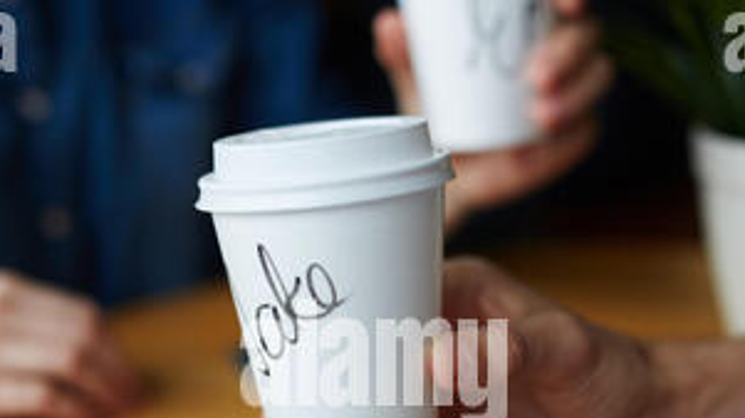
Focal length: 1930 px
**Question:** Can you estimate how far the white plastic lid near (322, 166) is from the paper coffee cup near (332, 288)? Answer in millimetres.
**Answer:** around 40 millimetres

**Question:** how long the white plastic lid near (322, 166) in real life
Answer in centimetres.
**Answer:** around 7.7 centimetres

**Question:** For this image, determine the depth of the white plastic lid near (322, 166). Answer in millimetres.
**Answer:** around 601 millimetres

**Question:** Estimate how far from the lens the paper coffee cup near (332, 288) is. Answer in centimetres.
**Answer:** around 61.7 centimetres

